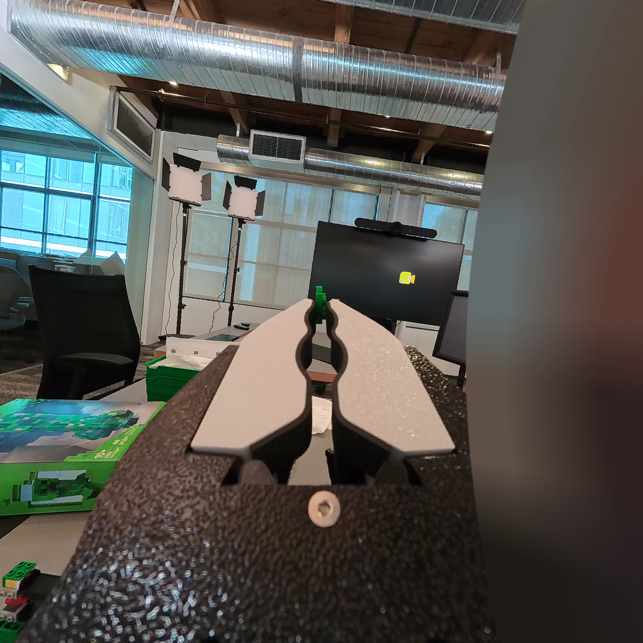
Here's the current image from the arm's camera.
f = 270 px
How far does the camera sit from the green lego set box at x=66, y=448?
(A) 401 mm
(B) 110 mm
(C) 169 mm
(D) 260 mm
A
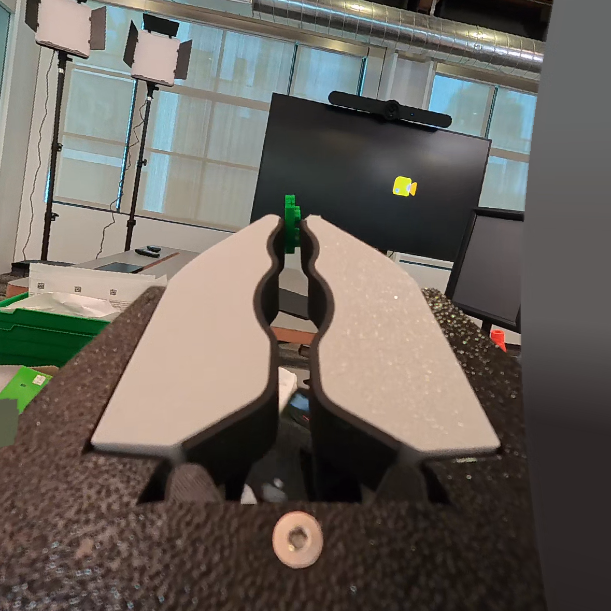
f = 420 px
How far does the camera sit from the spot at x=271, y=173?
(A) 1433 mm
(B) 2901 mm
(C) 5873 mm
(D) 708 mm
B
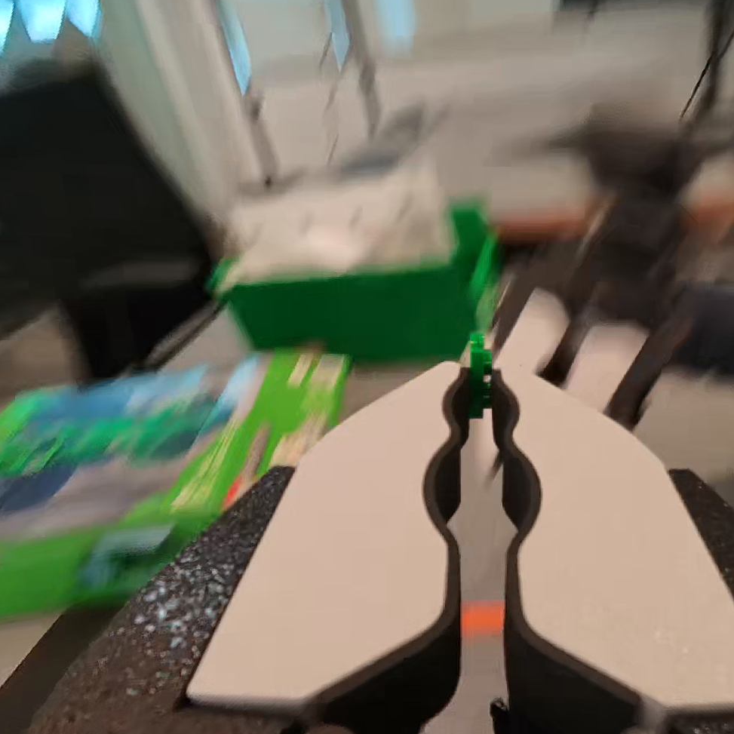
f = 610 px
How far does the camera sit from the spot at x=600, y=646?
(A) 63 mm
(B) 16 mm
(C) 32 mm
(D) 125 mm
A
